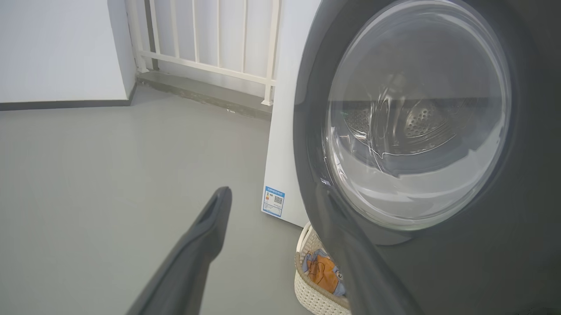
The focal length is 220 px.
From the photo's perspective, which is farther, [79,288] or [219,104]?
[219,104]

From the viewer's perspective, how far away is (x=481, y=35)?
324 mm

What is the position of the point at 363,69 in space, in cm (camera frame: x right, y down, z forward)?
(16.3, -15.9, 42.4)

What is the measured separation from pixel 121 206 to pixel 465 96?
2.988 feet

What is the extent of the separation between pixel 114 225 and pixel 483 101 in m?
0.908

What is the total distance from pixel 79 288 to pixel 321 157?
24.04 inches

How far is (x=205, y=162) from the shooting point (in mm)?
915

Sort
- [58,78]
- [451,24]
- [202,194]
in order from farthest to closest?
[58,78]
[202,194]
[451,24]

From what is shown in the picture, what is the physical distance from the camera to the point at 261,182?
849mm

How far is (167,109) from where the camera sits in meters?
1.292

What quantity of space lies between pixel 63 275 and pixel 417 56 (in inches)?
34.61

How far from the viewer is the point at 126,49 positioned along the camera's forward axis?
118.6cm

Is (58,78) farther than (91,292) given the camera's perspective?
Yes

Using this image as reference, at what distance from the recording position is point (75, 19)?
0.936 m

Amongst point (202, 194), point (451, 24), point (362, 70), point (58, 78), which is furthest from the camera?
point (58, 78)

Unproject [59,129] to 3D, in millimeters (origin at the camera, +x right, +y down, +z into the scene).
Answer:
(-1019, -100, 978)

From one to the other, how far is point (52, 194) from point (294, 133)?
0.787m

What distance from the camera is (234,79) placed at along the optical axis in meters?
1.424

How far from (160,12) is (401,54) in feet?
4.791

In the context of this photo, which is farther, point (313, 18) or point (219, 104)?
point (219, 104)

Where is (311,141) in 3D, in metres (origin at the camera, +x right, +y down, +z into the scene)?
(0.072, -0.023, 0.491)

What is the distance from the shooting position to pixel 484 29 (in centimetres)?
31.4

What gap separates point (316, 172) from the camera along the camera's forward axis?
1.659 feet
